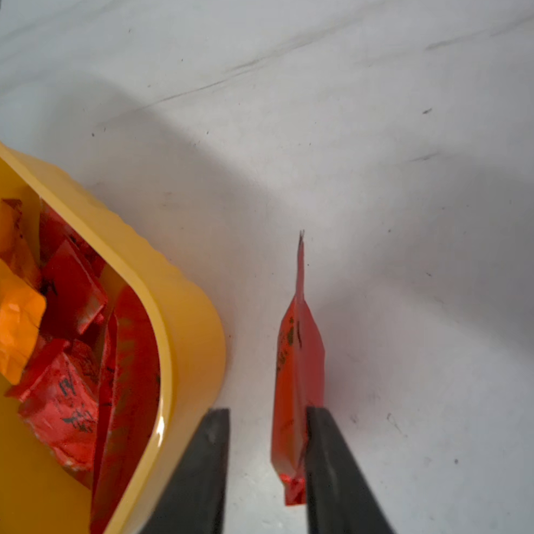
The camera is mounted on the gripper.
Does the shallow yellow plastic tub seen at (15, 500) come after or before the image centre in a right-to-left scan? after
For a narrow frame that holds only half the photo, left or right, which half should go in so the part of the red tea bag seen at (127, 416) is included? left
From the point of view of a person staring straight into this camera, is the shallow yellow plastic tub seen at (15, 500) toward their left or right? right
